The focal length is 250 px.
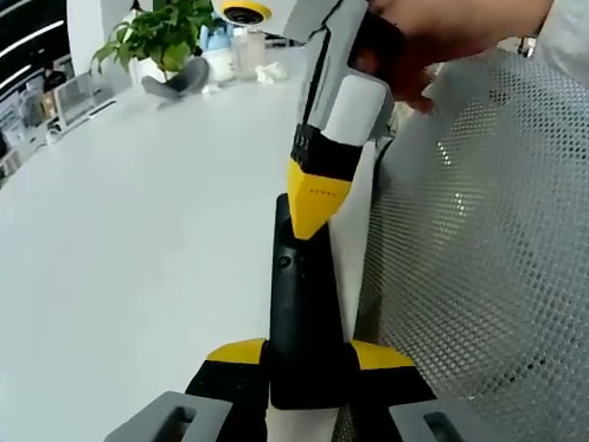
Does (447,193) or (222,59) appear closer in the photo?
(447,193)

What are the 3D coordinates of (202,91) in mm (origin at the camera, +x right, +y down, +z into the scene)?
(-226, -305, 512)

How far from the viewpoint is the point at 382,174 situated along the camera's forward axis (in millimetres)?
221

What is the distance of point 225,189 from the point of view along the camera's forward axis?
0.227m

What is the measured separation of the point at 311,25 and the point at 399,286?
16.2 cm

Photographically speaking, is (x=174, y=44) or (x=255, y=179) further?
(x=174, y=44)

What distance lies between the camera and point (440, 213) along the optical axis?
135mm

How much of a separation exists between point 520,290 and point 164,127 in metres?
0.478

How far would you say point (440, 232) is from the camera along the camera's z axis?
0.130m

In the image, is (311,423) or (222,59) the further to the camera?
(222,59)

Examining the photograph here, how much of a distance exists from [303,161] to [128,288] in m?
0.155

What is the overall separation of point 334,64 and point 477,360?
0.139m

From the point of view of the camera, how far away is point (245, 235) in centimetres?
18.4

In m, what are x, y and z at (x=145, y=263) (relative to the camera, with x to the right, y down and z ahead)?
(-0.117, 0.033, 0.169)

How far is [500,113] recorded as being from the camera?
98 millimetres

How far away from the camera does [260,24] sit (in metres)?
0.103

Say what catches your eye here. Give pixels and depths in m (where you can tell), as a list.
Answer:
- potted plant (158,30): 0.401 m
- white table (98,243): 0.186 m
- black remote control (300,314): 0.113 m
- white mesh chair (513,268)

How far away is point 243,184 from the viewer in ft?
0.754
